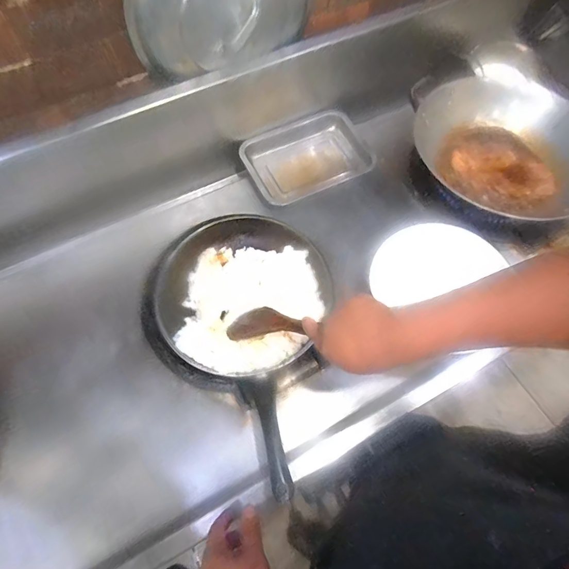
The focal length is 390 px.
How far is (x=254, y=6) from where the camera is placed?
631 millimetres

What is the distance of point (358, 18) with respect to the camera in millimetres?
770

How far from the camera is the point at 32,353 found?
0.645 metres

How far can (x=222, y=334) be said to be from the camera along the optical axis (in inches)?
24.48

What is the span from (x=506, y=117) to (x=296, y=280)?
0.571 metres

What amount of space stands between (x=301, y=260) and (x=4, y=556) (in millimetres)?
631

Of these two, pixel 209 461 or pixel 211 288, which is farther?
pixel 211 288

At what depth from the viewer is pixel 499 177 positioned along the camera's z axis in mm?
812

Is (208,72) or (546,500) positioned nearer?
(546,500)

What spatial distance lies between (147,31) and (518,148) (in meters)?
0.728

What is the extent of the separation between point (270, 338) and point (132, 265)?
0.289m

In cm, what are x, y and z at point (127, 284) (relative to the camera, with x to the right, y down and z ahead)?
(-27.9, 0.0, 69.5)

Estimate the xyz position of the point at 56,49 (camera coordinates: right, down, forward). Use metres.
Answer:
(-0.344, -0.355, 0.591)

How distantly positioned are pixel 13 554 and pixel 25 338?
0.310 m

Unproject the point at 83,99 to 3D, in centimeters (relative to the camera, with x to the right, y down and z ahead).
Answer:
(-34.0, -31.3, 66.2)

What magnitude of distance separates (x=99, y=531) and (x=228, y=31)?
81.1 cm

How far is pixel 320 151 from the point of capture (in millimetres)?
879

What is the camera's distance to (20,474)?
1.978 ft

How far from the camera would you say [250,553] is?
1.428ft

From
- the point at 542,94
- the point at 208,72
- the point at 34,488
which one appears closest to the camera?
the point at 34,488

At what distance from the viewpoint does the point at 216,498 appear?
0.583 metres

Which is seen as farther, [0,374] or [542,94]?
[542,94]

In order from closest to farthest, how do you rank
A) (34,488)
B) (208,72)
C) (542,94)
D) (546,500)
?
(546,500)
(34,488)
(208,72)
(542,94)
